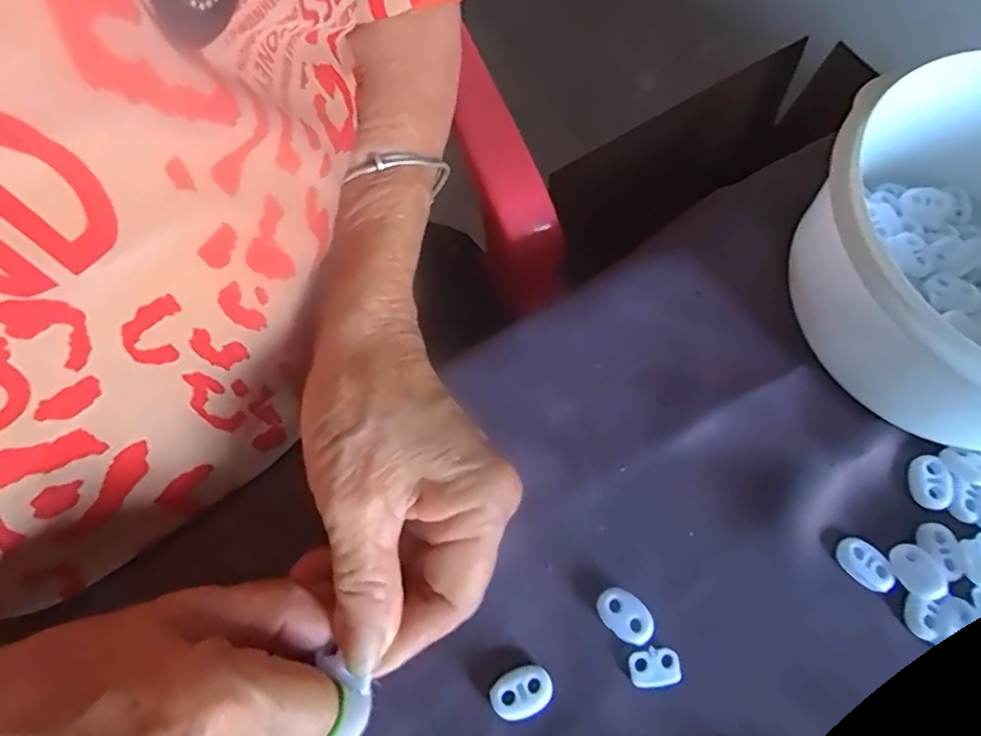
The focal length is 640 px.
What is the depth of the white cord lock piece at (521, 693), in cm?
23.3
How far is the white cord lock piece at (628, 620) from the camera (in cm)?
24.4
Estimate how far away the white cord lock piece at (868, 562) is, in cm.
25.1
